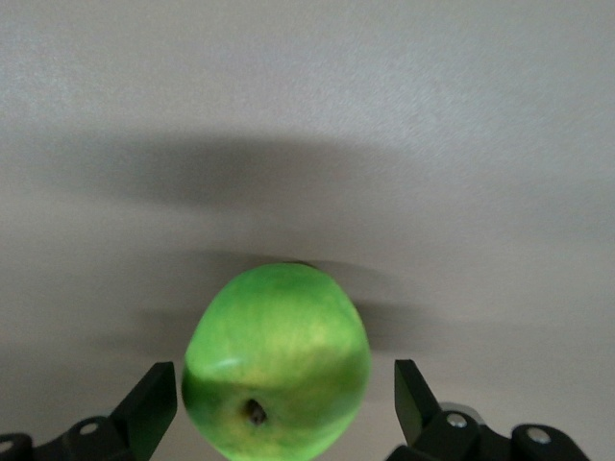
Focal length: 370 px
Find the depth of the spot at x=455, y=157. (in mm) -> About 173 millimeters from the camera.
How far back from the lens is the spot at x=314, y=436 in mm? -> Estimated at 134 millimeters.
Straight-line distance, the spot at x=485, y=444 to the spot at x=302, y=203 in mm? -> That's roughly 119 millimeters.
Compared to the spot at x=485, y=444, how much farther from the lens is the spot at x=171, y=414 in mm? -> Close to 45 millimeters.
Depth estimate for the spot at x=326, y=227, please. (in mm) -> About 183 millimeters.
